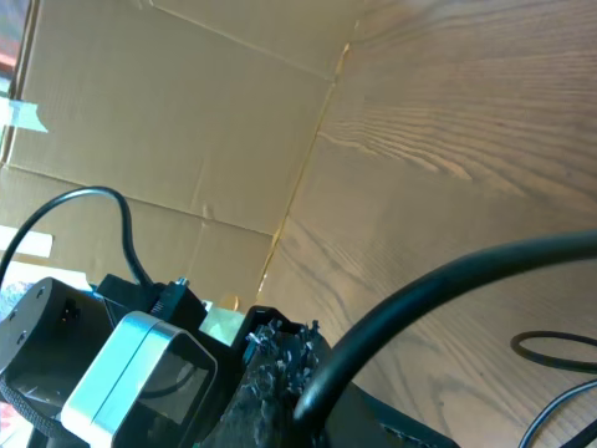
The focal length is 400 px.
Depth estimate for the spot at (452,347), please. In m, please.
0.422 m.
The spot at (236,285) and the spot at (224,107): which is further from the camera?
The spot at (236,285).
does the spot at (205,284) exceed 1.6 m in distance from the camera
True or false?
False.
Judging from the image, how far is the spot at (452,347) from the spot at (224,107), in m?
0.639 m.
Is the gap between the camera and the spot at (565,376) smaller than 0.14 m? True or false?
False.
